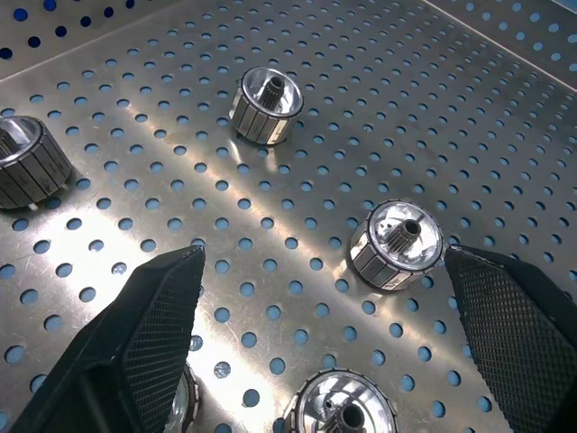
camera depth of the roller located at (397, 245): 162 mm.
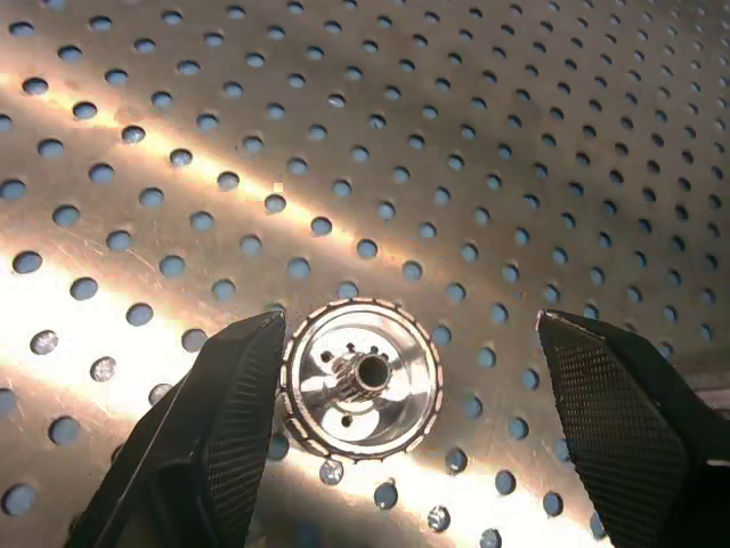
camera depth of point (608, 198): 238 mm.
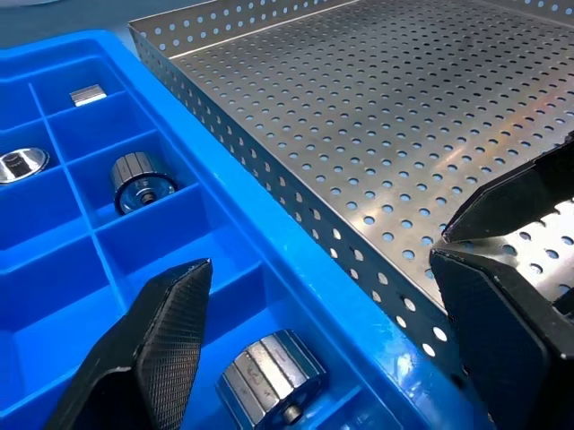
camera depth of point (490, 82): 316 mm.
